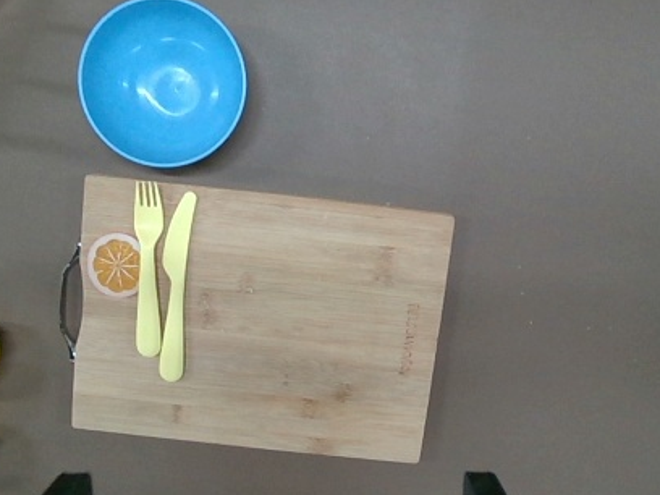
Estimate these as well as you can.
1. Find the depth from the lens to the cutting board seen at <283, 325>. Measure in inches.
Approximately 22.4 in.
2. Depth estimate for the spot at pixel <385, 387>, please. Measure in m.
Approximately 0.580 m.
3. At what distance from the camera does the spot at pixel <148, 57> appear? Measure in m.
Approximately 0.526 m.
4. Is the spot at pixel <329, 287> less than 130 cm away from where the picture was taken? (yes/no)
Yes.
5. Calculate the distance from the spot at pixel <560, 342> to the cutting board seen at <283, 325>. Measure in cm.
Approximately 26.1 cm.
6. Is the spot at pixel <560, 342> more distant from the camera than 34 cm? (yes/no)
Yes.
